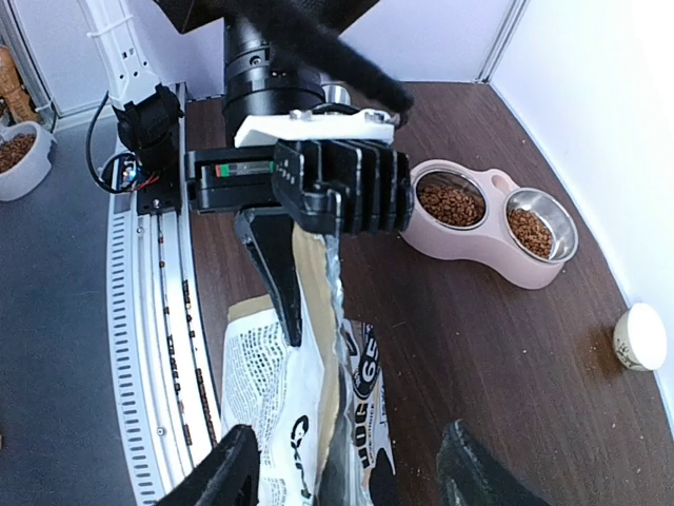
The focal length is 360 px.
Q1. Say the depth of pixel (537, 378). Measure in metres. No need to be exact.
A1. 0.44 metres

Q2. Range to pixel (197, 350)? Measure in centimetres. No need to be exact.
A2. 40 centimetres

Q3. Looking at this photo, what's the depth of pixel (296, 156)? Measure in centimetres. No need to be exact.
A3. 10 centimetres

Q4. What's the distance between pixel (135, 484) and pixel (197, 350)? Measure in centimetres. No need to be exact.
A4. 19 centimetres

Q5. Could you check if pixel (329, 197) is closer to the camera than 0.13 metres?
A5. yes

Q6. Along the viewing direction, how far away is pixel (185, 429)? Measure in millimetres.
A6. 352 millimetres

